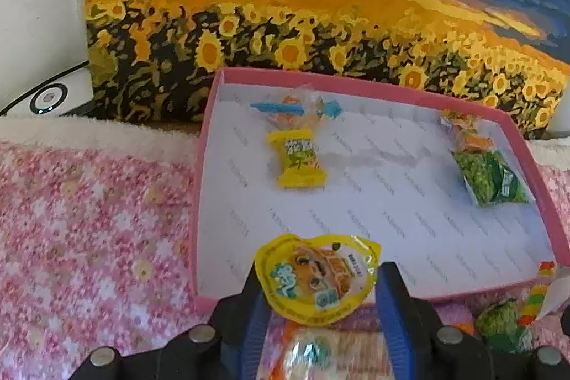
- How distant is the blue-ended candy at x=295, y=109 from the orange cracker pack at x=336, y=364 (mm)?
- 165 mm
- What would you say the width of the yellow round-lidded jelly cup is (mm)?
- 40 mm
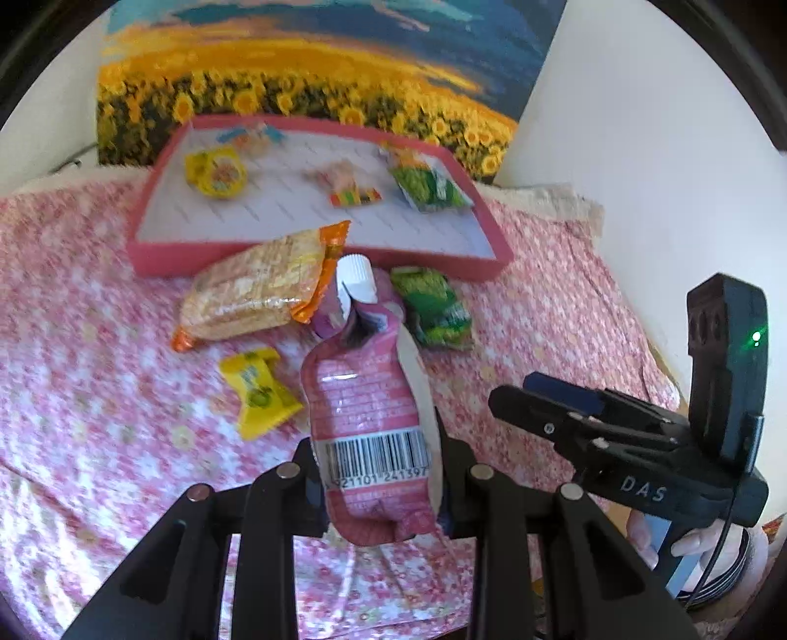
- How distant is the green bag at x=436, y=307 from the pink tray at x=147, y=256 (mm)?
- 173 mm
